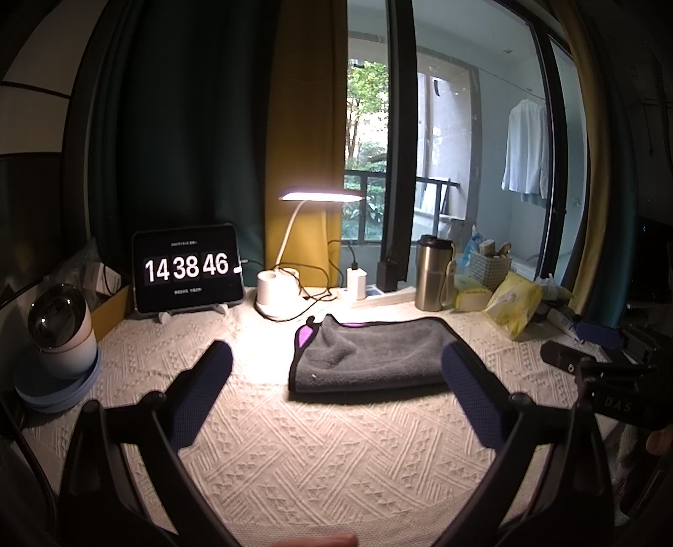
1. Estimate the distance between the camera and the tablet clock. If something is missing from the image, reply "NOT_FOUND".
About 18.8in from the camera.
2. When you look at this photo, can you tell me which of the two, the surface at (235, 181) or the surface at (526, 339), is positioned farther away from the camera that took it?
The surface at (235, 181), I'd say.
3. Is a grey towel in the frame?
yes
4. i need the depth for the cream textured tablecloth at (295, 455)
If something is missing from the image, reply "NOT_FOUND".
I'd estimate 8.6in.
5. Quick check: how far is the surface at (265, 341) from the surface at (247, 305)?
I get 5.5in.
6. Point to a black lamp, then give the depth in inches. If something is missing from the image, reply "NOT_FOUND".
NOT_FOUND
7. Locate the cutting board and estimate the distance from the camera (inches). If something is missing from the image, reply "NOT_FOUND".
NOT_FOUND
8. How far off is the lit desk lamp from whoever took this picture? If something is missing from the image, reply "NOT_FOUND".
It's about 20.5in away.
